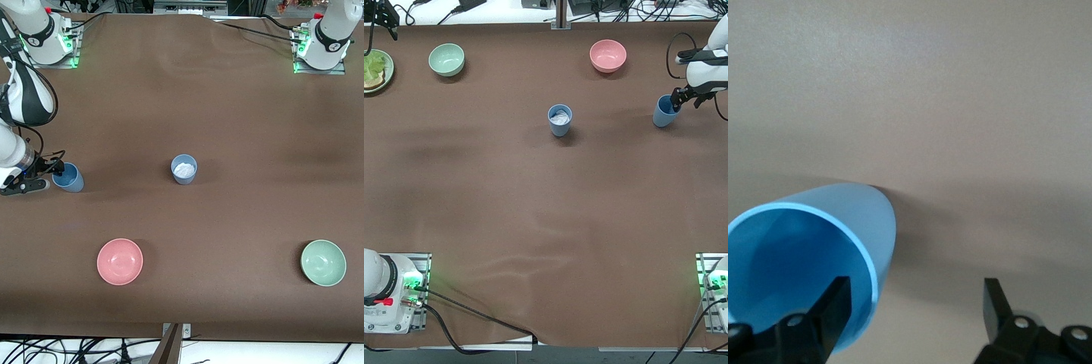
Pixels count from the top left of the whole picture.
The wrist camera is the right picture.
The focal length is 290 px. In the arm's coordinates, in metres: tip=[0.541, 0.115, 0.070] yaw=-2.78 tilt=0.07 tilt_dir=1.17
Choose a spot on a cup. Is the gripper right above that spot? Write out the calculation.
Cup: pixel (801, 251)
Spot straight below the gripper: (928, 243)
Error right in the picture ≈ -0.082 m
Error up in the picture ≈ 0.011 m (measured parallel to the ground, though from here the point appears below the landing spot)
Picture right, in the arm's axes = (cos(yaw), sin(yaw)) = (cos(-2.78), sin(-2.78)) = (-0.935, -0.354)
Picture up, in the arm's axes = (-sin(yaw), cos(yaw)) = (0.354, -0.935)
Move = error right · picture right + error up · picture up = -0.082 · (-0.935, -0.354) + 0.011 · (0.354, -0.935) = (0.081, 0.019) m
Target = tip + move = (0.541, 0.115) + (0.081, 0.019) = (0.622, 0.134) m
Length of the move = √(0.081² + 0.019²) = 0.083 m
Lined up (within 0.02 m)? 0.083 ≥ 0.02, so no
